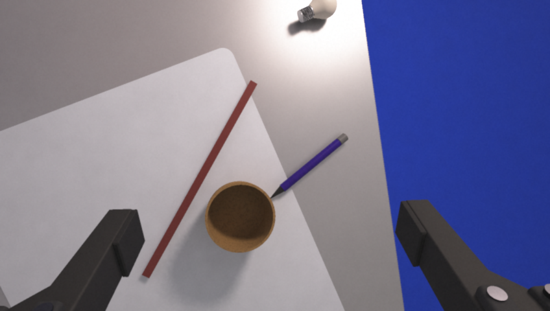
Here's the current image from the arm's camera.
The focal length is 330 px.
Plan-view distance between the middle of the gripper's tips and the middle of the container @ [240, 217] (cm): 4.4 centimetres
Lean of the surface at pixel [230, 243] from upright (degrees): 2 degrees
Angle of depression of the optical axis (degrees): 80 degrees
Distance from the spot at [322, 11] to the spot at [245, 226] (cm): 29.5 centimetres
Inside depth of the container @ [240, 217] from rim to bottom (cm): 5.2 centimetres
